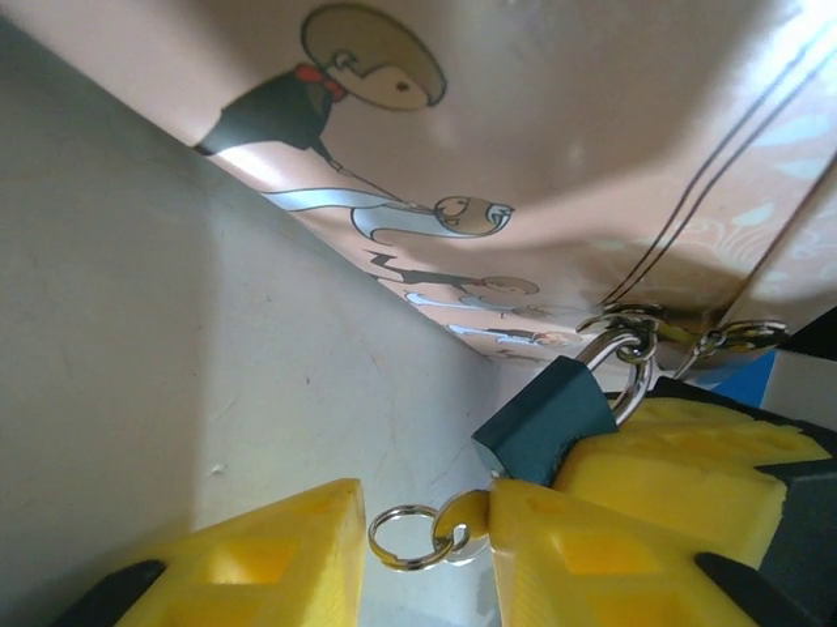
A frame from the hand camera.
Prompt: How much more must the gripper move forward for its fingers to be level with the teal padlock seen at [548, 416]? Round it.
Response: 1 centimeter more.

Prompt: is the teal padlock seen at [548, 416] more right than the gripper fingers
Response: yes

